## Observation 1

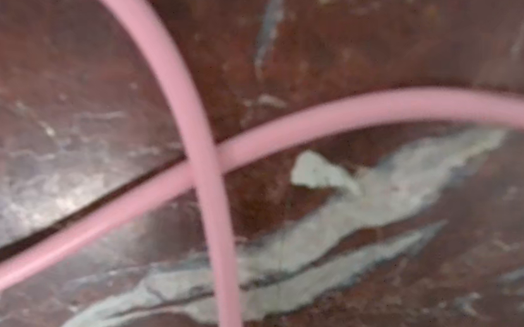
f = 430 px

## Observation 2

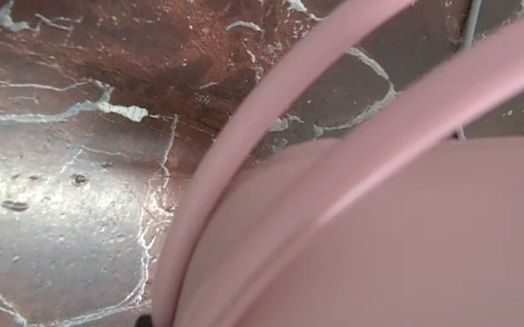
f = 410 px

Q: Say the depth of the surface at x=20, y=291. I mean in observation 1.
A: 0.078 m
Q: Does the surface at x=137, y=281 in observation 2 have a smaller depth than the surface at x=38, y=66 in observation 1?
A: no
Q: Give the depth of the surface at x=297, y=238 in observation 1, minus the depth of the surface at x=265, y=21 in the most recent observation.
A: -0.103 m
